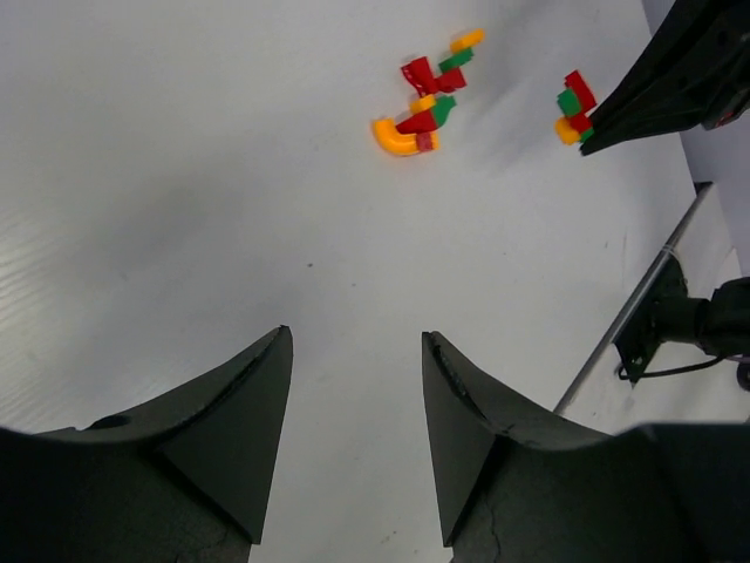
(1) Which direction, left or right, is a sideways-moving arm going if it passes over the orange curved lego near (404, 146) before the green brick near (568, 102)?
Solution: right
(2) From the camera's view, is the claim 'the orange curved lego near (404, 146) is not right of the green brick near (568, 102)' mistaken?
Solution: no
